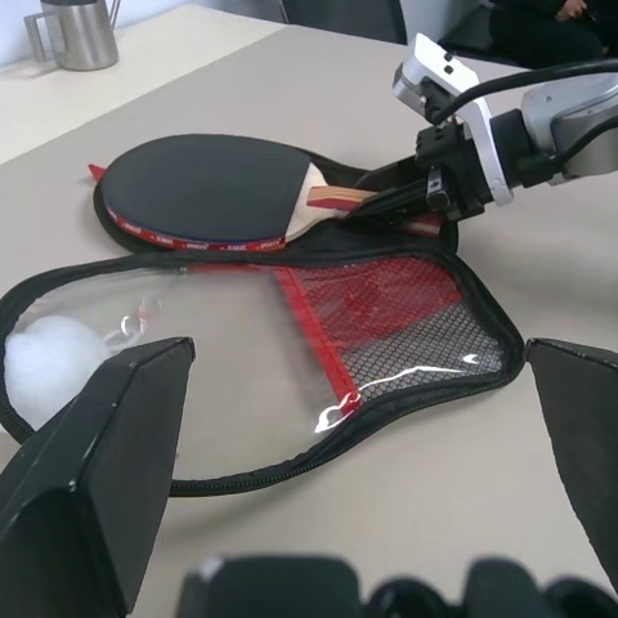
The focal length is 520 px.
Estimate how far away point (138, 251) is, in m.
0.357
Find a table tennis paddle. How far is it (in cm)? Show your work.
Pixel: (182, 192)
Edges: (100, 189), (368, 195)
Span in pixels = √((368 − 100)² + (195 − 189)²) = 268 px
Real span ≈ 20.3 cm
Depth = focal length × real span / span in pixels = 520 × 20.3 / 268 = 39.4 cm
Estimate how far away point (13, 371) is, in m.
0.215
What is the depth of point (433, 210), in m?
0.333
